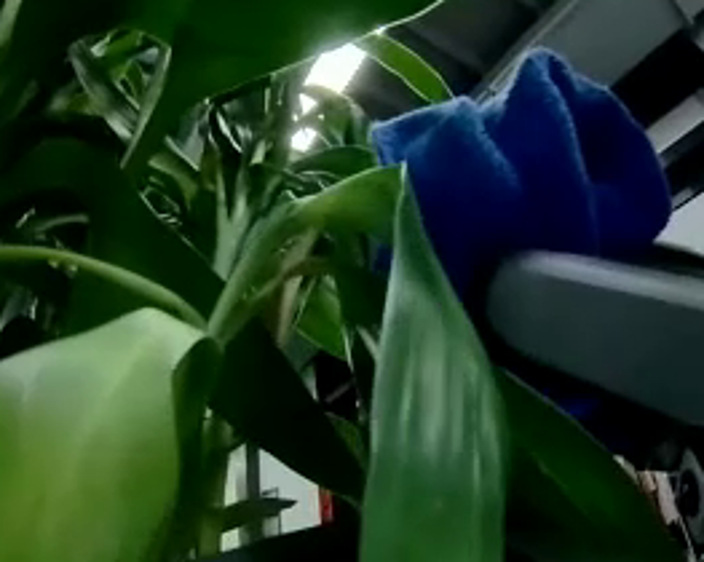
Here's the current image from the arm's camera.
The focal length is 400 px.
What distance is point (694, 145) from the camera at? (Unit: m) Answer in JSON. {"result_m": 1.66}
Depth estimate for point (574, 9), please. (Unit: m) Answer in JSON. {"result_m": 1.50}
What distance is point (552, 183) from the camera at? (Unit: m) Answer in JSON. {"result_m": 0.09}
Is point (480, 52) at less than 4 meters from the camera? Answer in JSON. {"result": true}
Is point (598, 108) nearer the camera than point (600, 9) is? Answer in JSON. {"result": true}
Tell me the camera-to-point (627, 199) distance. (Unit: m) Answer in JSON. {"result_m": 0.09}
